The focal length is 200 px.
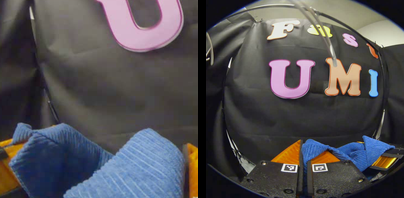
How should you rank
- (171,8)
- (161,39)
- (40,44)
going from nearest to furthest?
(171,8) < (161,39) < (40,44)

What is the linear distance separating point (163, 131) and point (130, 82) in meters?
0.221

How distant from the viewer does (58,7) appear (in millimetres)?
683

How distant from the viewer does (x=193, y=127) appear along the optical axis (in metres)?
0.551

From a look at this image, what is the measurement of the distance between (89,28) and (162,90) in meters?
0.351

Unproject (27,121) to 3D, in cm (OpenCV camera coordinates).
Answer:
(-31.9, 11.6, 78.6)

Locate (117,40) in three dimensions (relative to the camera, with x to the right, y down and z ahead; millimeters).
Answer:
(55, -216, 601)

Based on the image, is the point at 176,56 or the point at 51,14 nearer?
the point at 176,56

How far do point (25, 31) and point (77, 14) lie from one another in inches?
10.34

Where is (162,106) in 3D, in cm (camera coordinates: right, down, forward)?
(19.8, 2.7, 58.7)

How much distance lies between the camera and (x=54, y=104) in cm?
82.4

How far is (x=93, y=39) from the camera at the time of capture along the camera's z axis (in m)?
0.642

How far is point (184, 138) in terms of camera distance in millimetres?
583

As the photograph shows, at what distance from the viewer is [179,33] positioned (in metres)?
0.471

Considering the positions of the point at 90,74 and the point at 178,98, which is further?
the point at 90,74

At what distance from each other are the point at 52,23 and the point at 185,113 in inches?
24.80

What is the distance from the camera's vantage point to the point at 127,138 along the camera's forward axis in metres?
0.699

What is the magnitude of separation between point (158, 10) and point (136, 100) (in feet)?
1.106

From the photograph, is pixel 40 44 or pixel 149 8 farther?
pixel 40 44

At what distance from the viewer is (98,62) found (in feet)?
2.150

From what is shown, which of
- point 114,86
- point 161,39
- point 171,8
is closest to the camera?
point 171,8

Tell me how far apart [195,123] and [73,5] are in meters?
0.644

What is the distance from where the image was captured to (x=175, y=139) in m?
0.603
